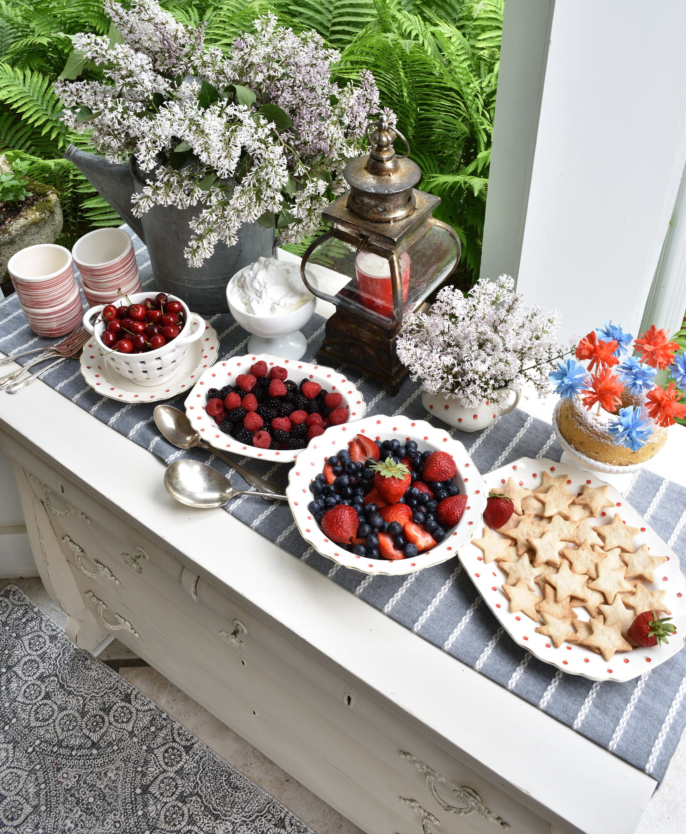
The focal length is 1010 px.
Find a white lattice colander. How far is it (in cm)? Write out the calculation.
Position in the image: (151, 358)
Edges: (100, 348), (202, 334)
Size in pixels = sqrt((202 - 100)**2 + (348 - 334)**2) = 103 px
True size ~ 13.7 cm
Distance from the camera = focal length * true size / size in pixels = 1010 * 13.7 / 103 = 134.3 cm
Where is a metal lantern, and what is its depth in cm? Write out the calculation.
Position in the image: (378, 258)
Edges: (363, 373), (388, 120)
Size in pixels = sqrt((388 - 363)**2 + (373 - 120)**2) = 254 px
True size ~ 33.1 cm
Distance from the camera = focal length * true size / size in pixels = 1010 * 33.1 / 254 = 131.6 cm
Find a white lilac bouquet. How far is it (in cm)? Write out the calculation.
Position in the image: (481, 342)
Edges: (398, 348), (572, 348)
Size in pixels = 572 - 398 = 174 px
True size ~ 21.9 cm
Distance from the camera = focal length * true size / size in pixels = 1010 * 21.9 / 174 = 127.1 cm
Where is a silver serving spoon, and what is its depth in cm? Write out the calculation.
Position in the image: (192, 438)
Edges: (153, 413), (280, 491)
Size in pixels = sqrt((280 - 153)**2 + (491 - 413)**2) = 149 px
True size ~ 19.7 cm
Distance from the camera = focal length * true size / size in pixels = 1010 * 19.7 / 149 = 133.5 cm
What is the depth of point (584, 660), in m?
1.12
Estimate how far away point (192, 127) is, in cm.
123.8
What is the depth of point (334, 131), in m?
1.33
